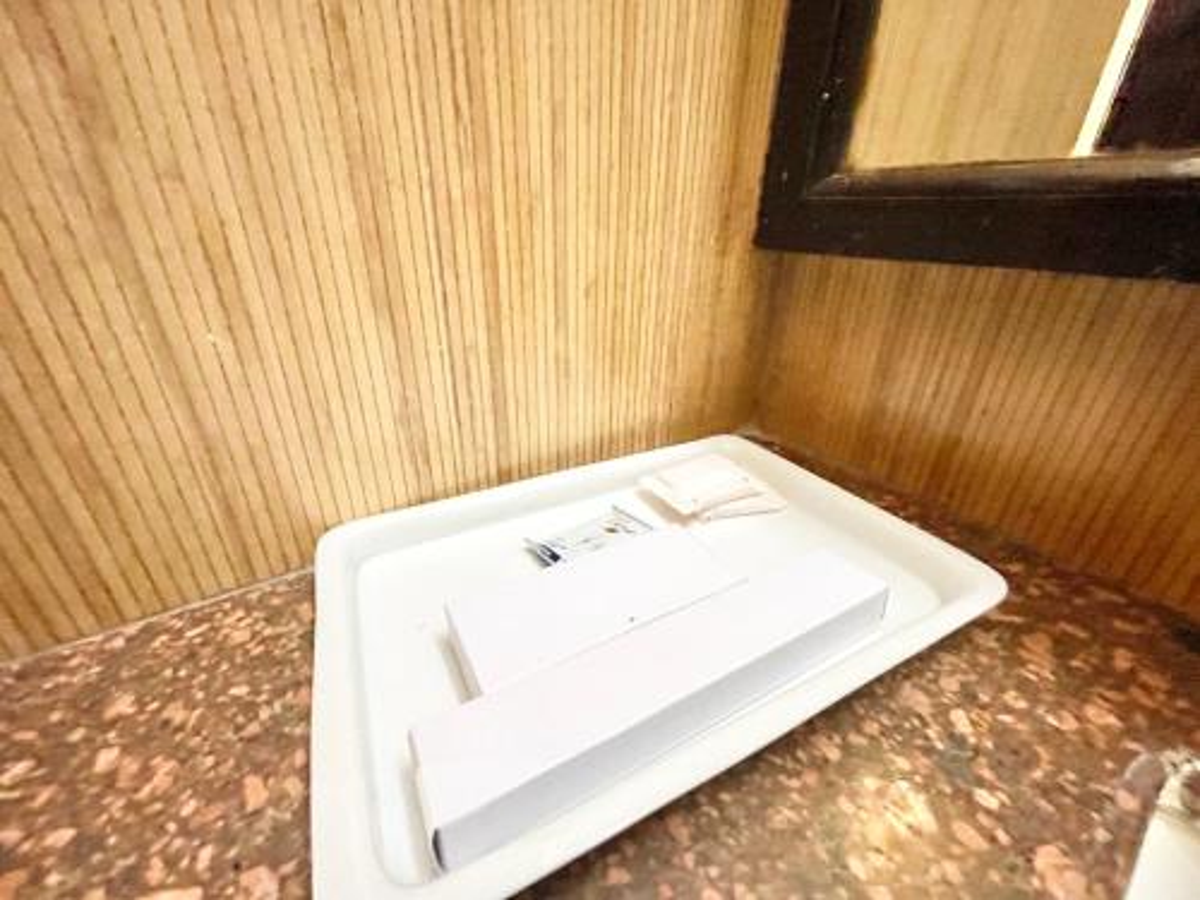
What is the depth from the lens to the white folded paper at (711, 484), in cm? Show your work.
Edges: (642, 495), (766, 483)
Real size across the line of sight: about 12.2 cm
Size in pixels = sqrt((766 - 642)^2 + (495 - 483)^2) = 125 px
Focal length: about 510 px
Distance from the camera = focal length * real size / size in pixels = 510 * 12.2 / 125 = 49.8 cm
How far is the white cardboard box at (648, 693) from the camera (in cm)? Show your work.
Edges: (422, 823), (881, 579)
Real size across the line of sight: about 26.9 cm
Size in pixels = sqrt((881 - 422)^2 + (823 - 579)^2) = 520 px
Distance from the camera = focal length * real size / size in pixels = 510 * 26.9 / 520 = 26.4 cm
